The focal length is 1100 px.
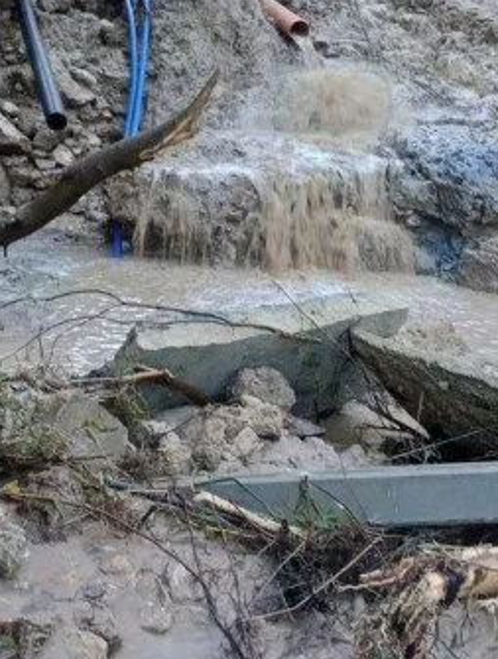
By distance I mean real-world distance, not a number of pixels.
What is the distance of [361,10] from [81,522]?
1038 centimetres

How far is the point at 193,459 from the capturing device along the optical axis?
4139mm

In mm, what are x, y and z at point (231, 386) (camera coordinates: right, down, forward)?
(-76, 247, 4800)

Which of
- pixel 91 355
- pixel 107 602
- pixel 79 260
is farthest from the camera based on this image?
pixel 79 260

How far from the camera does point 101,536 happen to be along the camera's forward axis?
356 cm

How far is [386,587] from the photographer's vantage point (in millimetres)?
3421

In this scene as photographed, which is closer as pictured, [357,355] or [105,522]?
[105,522]

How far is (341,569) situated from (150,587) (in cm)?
59

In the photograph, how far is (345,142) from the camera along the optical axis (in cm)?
1003

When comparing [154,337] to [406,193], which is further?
[406,193]

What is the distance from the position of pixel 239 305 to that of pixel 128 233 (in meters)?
1.43

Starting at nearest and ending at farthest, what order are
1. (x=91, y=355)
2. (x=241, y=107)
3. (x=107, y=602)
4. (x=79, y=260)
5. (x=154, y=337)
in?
(x=107, y=602)
(x=154, y=337)
(x=91, y=355)
(x=79, y=260)
(x=241, y=107)

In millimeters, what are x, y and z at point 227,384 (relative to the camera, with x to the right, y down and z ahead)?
(-93, 240, 4820)

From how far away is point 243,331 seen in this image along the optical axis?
4718 millimetres

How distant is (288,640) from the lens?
10.8 ft

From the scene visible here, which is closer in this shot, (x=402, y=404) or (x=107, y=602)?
(x=107, y=602)

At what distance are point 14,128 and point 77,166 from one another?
6.23 meters

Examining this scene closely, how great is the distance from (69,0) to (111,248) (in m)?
2.76

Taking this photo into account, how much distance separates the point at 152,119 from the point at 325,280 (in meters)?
2.42

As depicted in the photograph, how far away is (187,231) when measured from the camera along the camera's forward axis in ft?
28.4

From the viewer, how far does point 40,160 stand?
9.03 meters

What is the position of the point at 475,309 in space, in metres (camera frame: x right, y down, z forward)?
(1.74, -0.15, 8.40)

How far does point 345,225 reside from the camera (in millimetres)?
9055
